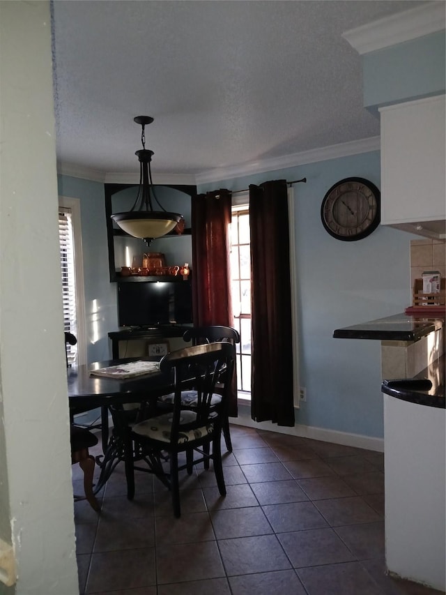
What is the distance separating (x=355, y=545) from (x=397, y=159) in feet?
6.28

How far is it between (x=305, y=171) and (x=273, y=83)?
5.11 feet

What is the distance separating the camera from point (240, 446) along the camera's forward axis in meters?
3.89

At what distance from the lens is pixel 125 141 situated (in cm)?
337

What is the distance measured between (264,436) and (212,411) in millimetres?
1267

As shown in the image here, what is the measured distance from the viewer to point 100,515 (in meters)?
2.75

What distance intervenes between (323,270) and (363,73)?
6.58 ft

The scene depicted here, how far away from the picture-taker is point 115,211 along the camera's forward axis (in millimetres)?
4566

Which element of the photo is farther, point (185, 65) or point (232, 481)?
point (232, 481)

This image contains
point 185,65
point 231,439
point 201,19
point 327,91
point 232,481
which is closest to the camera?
point 201,19

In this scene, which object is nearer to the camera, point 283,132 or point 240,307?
point 283,132

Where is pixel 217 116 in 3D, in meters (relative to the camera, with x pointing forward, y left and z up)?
(2.94, 0.03, 1.16)

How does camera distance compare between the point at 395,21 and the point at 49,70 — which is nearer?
the point at 49,70

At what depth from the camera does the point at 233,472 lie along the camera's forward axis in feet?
10.9

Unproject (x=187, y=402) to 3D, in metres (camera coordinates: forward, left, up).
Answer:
(3.40, 0.26, -0.77)

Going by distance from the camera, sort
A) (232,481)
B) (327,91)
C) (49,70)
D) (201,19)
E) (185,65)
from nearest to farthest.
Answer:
(49,70), (201,19), (185,65), (327,91), (232,481)

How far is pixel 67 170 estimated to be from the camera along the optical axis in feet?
13.3

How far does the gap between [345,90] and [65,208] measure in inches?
102

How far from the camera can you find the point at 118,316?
14.9ft

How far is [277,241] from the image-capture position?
3.97 meters

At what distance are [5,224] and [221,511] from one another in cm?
249

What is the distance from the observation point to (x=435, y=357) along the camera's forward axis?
9.05ft

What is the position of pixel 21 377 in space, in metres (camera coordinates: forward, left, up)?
(0.75, 0.33, -0.13)
